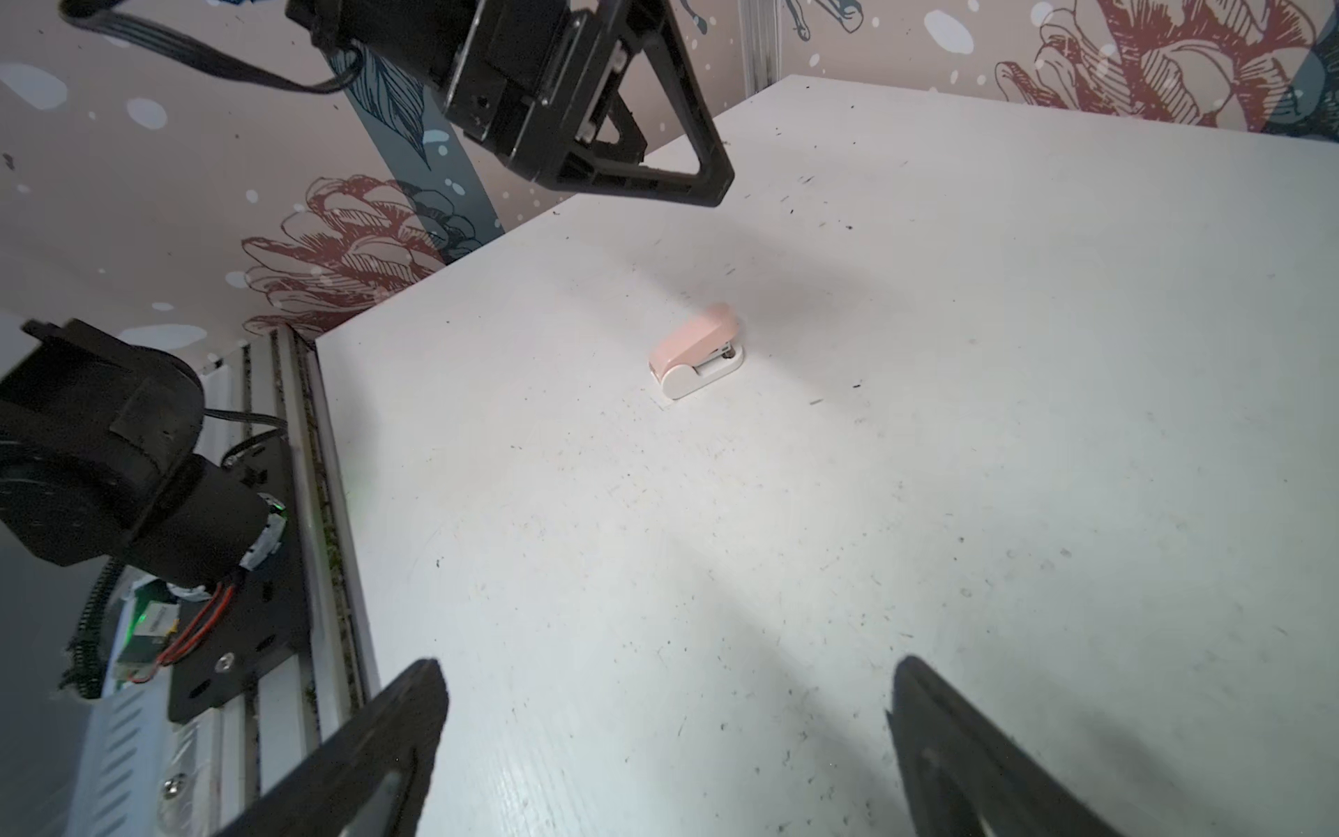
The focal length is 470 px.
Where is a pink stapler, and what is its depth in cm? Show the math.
Position in the image: (699, 353)
Endpoints: (654, 375), (738, 329)
Apparent size = sqrt((738 - 654)**2 + (375 - 329)**2) = 96 px
True size ~ 6.3 cm
Distance = focal length * true size / apparent size = 470 * 6.3 / 96 = 30.8 cm
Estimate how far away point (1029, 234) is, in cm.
35.2
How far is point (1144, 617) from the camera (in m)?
0.191
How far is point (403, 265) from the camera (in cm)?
57.9
